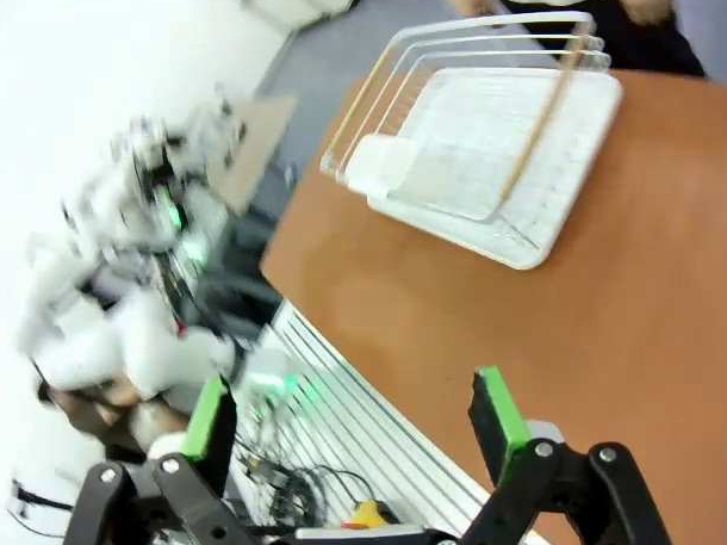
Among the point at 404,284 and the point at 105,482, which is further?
the point at 404,284

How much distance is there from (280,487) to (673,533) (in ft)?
2.556

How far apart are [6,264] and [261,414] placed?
463.8 cm

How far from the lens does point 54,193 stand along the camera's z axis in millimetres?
3943

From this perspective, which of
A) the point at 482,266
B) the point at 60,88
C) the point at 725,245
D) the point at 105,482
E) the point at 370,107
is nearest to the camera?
the point at 105,482

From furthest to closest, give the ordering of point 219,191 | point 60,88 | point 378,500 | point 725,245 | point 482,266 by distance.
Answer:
point 60,88, point 219,191, point 378,500, point 482,266, point 725,245

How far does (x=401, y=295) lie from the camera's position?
70.7cm

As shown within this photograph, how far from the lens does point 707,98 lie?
1.280ft

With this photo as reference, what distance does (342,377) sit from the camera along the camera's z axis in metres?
0.870

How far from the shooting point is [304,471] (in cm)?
83.8

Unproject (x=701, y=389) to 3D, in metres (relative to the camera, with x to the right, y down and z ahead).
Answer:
(0.336, 0.115, 0.323)

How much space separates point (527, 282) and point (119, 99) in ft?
16.456

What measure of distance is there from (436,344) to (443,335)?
0.055ft

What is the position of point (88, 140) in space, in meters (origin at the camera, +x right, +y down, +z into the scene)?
(-3.082, -1.498, 4.006)

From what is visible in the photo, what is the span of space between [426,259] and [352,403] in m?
0.328

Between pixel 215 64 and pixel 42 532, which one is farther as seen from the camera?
pixel 215 64

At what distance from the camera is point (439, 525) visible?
1.886ft

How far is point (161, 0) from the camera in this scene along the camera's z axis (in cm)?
387.0

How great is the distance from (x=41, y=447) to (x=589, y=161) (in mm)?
4910

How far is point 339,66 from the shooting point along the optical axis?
348.4 cm

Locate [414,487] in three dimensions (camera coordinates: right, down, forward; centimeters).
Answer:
(8.3, 34.8, 63.9)

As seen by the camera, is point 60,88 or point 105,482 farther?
point 60,88

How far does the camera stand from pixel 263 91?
5.025 m
